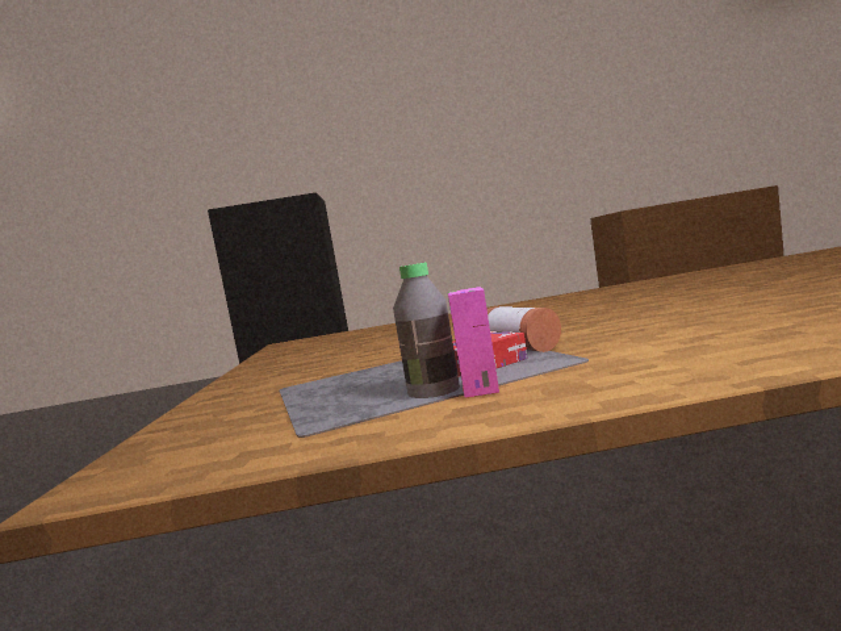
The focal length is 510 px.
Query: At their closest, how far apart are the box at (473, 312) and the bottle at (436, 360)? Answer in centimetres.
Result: 0.7
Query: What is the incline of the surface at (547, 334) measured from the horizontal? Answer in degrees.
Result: 90
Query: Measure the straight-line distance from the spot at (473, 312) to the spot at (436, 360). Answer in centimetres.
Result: 6.8
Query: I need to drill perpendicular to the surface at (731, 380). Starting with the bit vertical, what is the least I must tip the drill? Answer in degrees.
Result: 0
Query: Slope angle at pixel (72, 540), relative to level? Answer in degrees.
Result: 89
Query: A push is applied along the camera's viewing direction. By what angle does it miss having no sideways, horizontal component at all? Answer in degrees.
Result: 84
